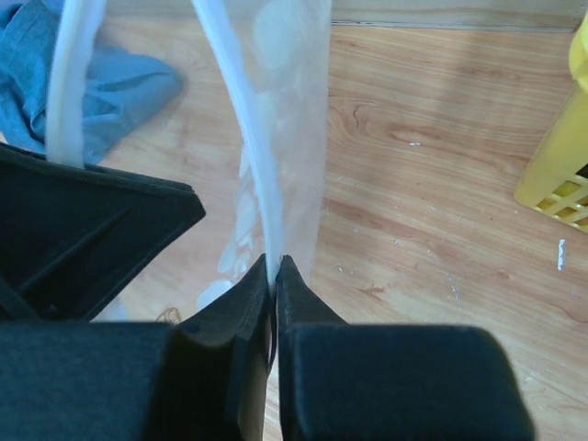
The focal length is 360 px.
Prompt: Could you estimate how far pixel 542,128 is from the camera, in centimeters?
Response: Maybe 31.9 cm.

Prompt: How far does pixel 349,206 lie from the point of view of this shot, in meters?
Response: Pixel 349,206 sits about 0.356 m away.

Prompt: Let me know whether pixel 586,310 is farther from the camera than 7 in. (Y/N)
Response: Y

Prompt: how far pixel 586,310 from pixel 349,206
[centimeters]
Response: Estimated: 21.1 cm.

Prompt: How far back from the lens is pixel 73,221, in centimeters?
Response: I'd estimate 12.9 cm.

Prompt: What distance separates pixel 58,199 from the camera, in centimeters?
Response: Pixel 58,199 sits about 12.4 cm away.

